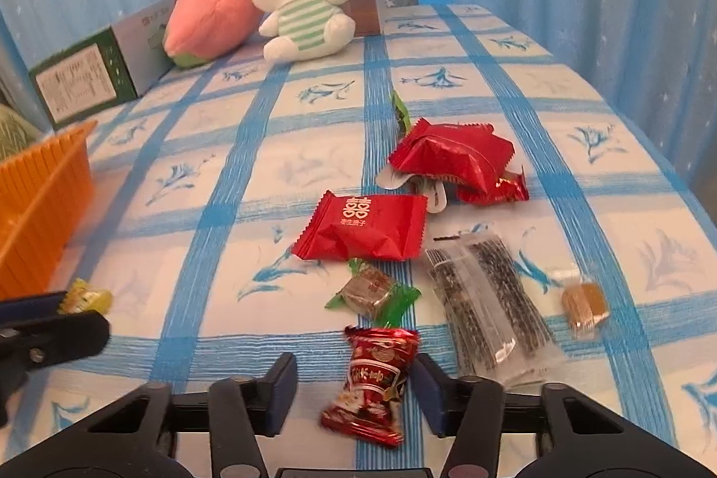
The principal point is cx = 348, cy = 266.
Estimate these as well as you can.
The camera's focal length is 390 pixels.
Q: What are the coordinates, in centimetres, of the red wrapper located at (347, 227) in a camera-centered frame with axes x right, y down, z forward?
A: (-0.3, -2.2, 20.3)
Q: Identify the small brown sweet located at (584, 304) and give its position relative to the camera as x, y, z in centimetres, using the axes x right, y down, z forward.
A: (11.2, 1.7, 16.5)
